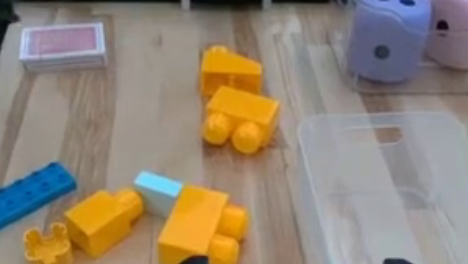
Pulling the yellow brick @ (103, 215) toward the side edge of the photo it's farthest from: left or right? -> right
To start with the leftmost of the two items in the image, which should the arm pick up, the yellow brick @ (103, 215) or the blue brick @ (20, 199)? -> the blue brick
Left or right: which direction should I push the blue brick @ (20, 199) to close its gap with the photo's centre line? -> right
